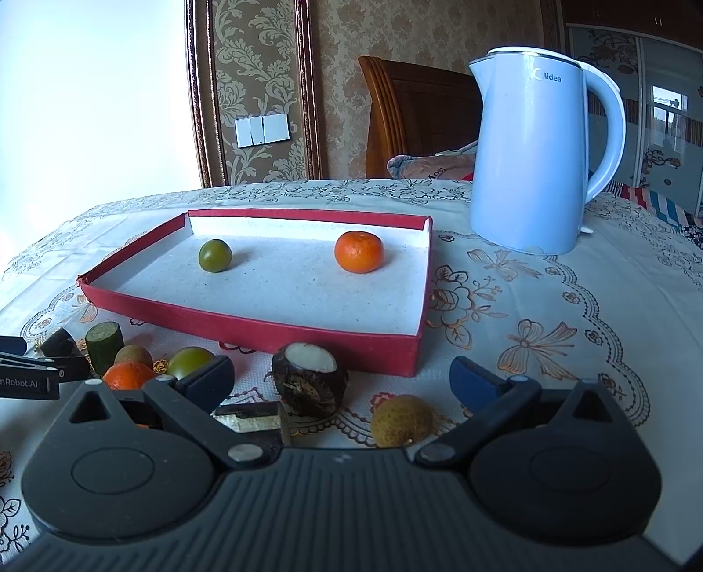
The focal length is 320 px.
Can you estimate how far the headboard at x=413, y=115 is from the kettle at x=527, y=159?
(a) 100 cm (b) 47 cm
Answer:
(a)
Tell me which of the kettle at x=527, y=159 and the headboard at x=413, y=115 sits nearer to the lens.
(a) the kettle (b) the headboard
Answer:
(a)
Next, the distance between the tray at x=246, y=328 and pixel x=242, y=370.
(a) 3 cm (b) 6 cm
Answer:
(a)
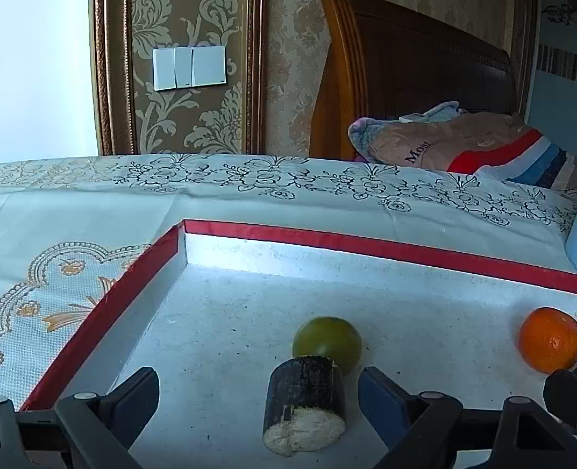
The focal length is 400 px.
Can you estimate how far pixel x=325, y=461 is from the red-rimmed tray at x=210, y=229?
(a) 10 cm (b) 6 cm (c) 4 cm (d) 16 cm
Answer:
(d)
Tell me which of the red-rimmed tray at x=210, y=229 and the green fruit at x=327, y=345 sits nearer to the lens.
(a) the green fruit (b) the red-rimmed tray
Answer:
(a)
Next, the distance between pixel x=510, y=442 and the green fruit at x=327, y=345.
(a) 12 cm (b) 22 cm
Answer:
(a)
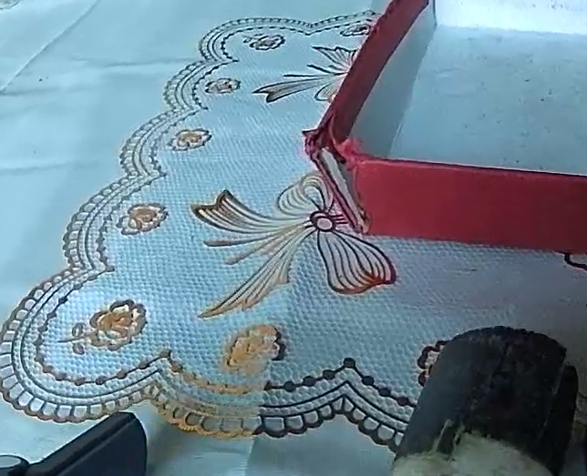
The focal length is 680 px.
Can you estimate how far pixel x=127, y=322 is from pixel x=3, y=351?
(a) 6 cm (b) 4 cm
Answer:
(b)
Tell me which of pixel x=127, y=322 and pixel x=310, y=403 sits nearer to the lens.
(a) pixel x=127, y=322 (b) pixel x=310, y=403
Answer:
(b)
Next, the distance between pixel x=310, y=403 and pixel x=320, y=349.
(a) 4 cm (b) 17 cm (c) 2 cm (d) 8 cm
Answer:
(c)
